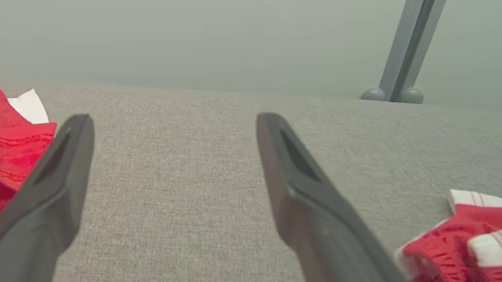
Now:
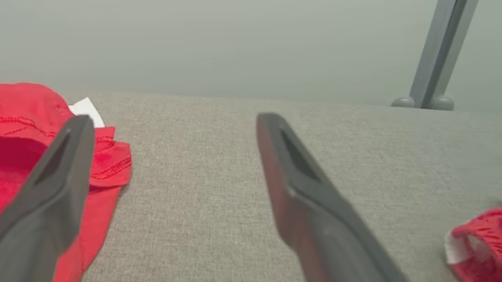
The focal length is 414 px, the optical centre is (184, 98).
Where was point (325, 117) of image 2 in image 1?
[289, 110]
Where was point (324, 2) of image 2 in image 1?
out of view
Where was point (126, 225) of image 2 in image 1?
hidden
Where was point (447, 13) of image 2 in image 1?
[418, 2]
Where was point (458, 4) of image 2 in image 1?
out of view
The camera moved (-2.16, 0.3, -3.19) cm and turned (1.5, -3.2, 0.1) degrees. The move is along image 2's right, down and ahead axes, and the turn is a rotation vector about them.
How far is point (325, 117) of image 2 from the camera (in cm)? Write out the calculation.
Match in image 1: (289, 110)
Lens distortion: small
Without the rotation = (289, 110) rotated by (-1.5, 3.2, -0.1) degrees = (314, 121)
Parallax in x = 314 - 325 = -11 px
Pixels from centre = 314 - 184 = 130 px
Depth = (focal length · move right - pixels from centre · move ahead) / parallax = (414 · (-2.16) - 130 · (-3.19)) / (-11) = (-894.24 - (-414.7)) / (-11) = -479.54 / (-11) = 43.6 cm
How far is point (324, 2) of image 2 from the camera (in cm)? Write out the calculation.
Match in image 1: out of view, so can't triangulate
Depth by eye ≈ 68.2 cm
